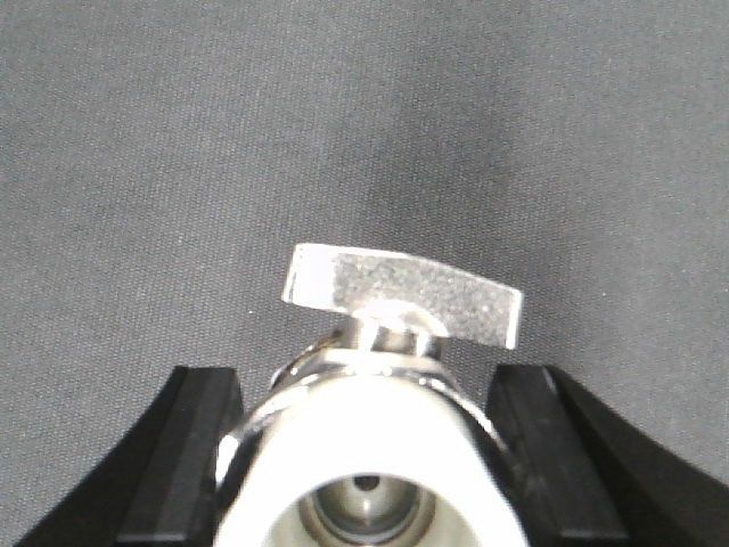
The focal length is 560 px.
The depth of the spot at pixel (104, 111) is 27.6 centimeters.
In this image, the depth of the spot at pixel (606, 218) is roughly 27.6 centimeters.
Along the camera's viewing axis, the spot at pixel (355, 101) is 28.0 centimeters out.
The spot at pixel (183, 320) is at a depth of 26.6 centimeters.
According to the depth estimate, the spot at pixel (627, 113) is 28.2 centimeters from the camera.
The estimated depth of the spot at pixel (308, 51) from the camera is 28.1 centimeters.
